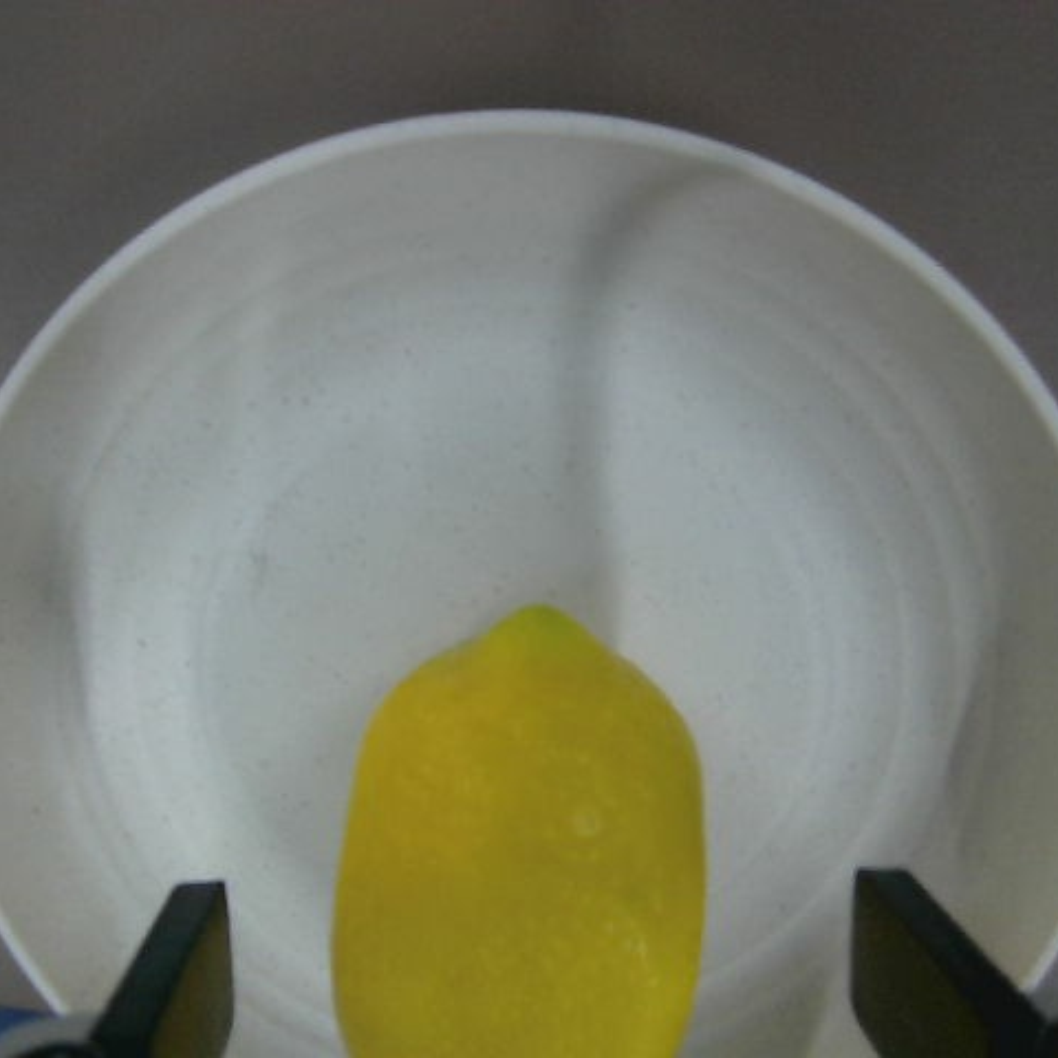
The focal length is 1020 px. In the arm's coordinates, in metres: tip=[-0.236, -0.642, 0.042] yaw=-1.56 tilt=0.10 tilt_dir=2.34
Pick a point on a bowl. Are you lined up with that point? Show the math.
Bowl: at (457, 369)
Spot straight below the gripper: (534, 900)
Offset right in the image ≈ -0.013 m
Offset up in the image ≈ 0.082 m
Image right, in the arm's axes = (cos(yaw), sin(yaw)) = (cos(-1.56), sin(-1.56)) = (0.011, -1.000)
Image up, in the arm's axes = (-sin(yaw), cos(yaw)) = (1.000, 0.011)
Move = offset right * image right + offset up * image up = -0.013 * (0.011, -1.000) + 0.082 * (1.000, 0.011) = (0.082, 0.014) m
Target = tip + move = (-0.236, -0.642) + (0.082, 0.014) = (-0.154, -0.628) m
Distance to move = sqrt(0.082^2 + 0.014^2) = 0.083 m
Lined up (within 0.02 m)? 0.083 >= 0.02, so no
